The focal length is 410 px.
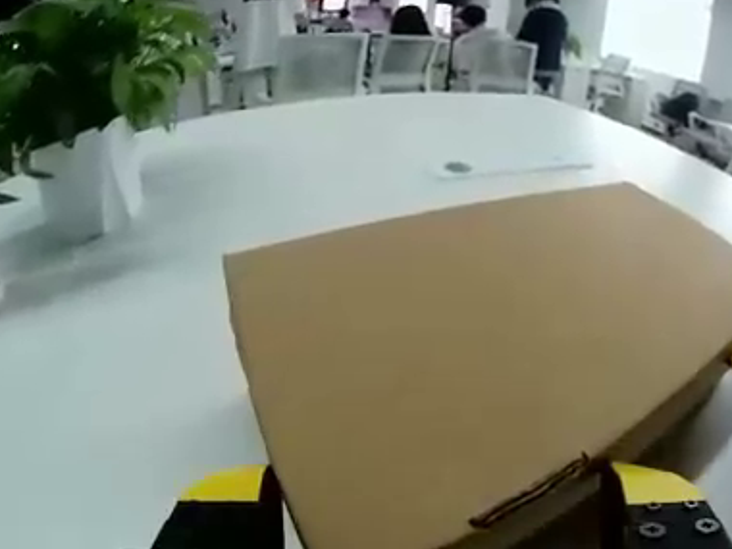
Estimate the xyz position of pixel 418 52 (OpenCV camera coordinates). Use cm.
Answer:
(30.9, -153.8, 252.8)

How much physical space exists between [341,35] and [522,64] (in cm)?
169.6

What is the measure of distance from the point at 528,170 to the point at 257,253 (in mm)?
469

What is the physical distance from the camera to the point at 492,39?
2.663 meters

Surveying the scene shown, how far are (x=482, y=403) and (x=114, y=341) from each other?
28.8cm

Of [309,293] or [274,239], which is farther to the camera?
[274,239]

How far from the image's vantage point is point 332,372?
12.6 cm

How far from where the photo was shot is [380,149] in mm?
606

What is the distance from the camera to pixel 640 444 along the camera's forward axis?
112 millimetres

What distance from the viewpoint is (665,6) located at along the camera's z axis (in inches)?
133.73

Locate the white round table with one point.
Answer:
(54, 407)

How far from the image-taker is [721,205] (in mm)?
484

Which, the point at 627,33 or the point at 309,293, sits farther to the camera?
the point at 627,33

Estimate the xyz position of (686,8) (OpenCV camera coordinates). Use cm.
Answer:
(381.7, -353.9, 313.7)

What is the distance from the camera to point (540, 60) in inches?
116.59

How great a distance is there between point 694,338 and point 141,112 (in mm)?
421

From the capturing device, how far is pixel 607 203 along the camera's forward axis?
224 millimetres

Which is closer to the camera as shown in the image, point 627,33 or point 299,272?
point 299,272

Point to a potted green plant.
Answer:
(74, 60)

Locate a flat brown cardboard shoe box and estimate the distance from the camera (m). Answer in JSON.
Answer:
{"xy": [478, 330], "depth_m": 0.138}
